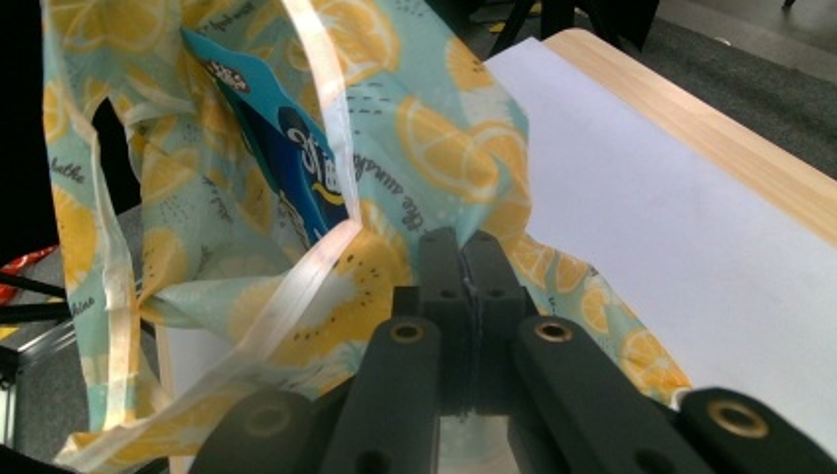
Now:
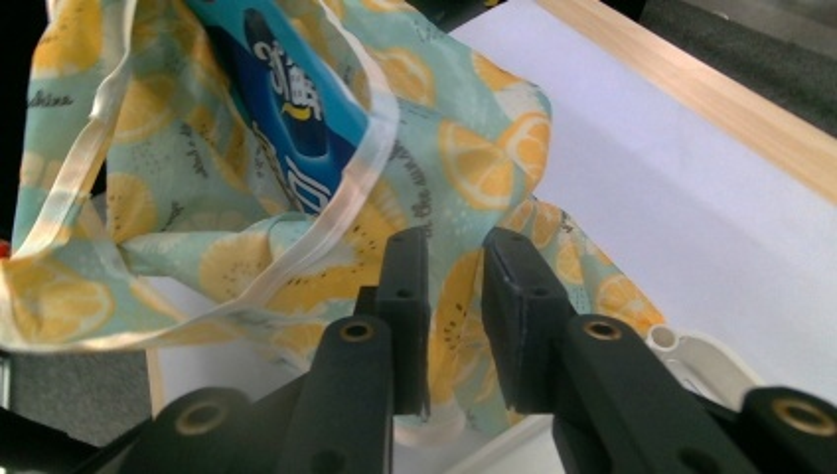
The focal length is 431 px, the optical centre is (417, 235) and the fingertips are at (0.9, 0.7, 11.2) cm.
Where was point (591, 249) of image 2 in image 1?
[615, 299]
